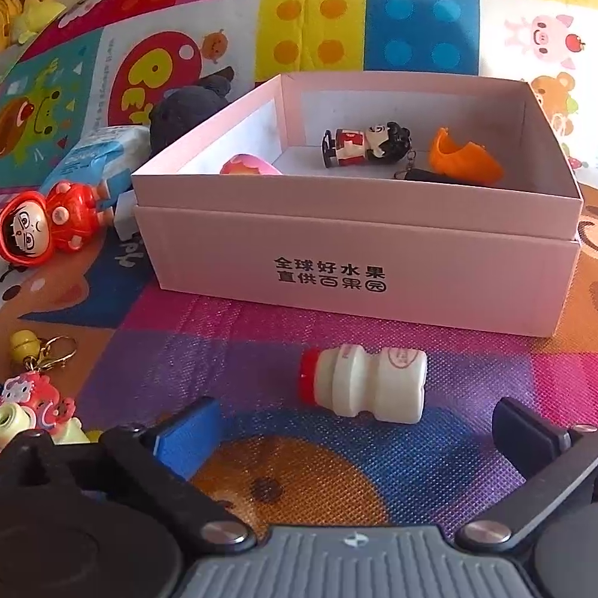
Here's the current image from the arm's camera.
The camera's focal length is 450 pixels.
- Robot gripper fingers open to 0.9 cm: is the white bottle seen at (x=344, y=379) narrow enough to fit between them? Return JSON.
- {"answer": false}
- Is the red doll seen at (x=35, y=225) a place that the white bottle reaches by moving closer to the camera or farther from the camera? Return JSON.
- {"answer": "farther"}
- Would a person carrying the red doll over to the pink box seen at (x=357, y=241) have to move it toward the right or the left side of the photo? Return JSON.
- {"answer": "right"}
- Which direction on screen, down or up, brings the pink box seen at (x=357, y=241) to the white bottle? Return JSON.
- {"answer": "down"}
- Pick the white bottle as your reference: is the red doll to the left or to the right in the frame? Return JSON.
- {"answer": "left"}
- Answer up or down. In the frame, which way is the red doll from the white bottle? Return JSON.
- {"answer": "up"}
